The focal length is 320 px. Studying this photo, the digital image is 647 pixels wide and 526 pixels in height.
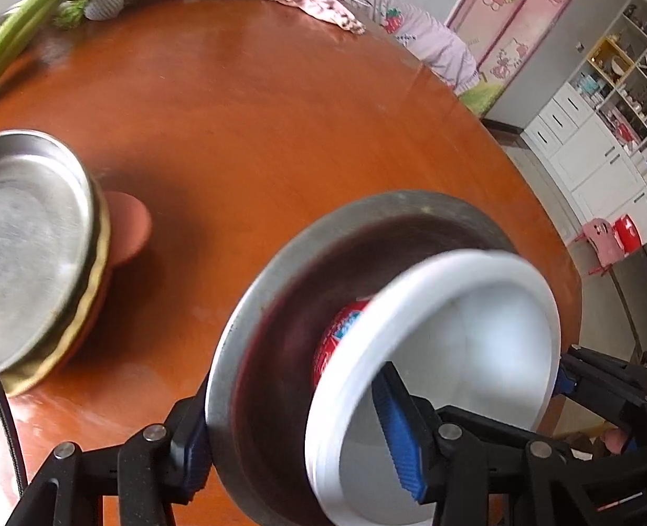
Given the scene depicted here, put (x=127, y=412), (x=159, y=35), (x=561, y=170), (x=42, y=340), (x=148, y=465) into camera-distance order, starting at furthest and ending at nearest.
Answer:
(x=561, y=170) → (x=159, y=35) → (x=127, y=412) → (x=42, y=340) → (x=148, y=465)

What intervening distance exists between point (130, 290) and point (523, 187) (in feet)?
1.395

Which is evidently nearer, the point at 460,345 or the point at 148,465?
the point at 148,465

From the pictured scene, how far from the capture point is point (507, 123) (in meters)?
2.304

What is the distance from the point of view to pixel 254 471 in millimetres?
86

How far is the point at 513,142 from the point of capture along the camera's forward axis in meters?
2.427

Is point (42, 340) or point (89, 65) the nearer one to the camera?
point (42, 340)

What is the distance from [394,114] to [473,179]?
0.355 feet

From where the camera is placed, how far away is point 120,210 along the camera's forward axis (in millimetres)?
138

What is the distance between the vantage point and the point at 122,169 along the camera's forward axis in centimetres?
18.2

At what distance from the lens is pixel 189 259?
16.7 cm

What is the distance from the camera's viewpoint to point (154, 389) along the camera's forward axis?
0.423 ft

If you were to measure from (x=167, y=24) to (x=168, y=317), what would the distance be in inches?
16.26

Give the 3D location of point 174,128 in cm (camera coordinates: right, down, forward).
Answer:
(-11.2, -10.5, 21.4)

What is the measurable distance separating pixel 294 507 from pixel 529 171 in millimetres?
2909

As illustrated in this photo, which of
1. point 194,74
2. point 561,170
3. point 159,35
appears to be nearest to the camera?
point 194,74

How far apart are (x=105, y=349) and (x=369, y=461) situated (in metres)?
0.134

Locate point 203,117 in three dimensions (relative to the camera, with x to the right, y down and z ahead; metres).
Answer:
(-0.094, -0.119, 0.229)

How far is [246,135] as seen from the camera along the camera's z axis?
231 millimetres

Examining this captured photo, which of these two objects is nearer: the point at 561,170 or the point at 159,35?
the point at 159,35

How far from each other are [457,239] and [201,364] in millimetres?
127

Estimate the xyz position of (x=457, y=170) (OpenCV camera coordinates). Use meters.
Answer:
(0.137, -0.096, 0.302)

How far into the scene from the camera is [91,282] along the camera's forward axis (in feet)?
0.360
